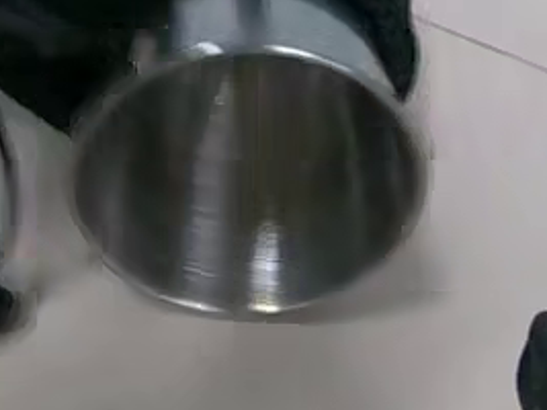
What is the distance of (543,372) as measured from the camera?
9.1 cm

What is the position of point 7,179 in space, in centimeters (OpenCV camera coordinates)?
(-5.6, -0.5, 16.5)

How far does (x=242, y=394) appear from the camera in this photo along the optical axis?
0.139 m

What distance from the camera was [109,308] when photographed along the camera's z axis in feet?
0.484

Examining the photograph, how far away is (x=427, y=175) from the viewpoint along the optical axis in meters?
0.142

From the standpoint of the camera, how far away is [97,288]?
0.150 metres

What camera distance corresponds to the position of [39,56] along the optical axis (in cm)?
15.0

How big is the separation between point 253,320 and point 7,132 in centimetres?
6.9

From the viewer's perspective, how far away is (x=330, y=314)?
152 millimetres

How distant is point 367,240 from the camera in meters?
0.156

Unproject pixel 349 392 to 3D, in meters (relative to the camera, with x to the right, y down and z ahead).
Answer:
(0.013, 0.032, 0.141)

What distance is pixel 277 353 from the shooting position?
14.5cm

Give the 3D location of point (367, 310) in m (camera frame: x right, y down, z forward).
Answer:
(0.017, 0.020, 0.153)
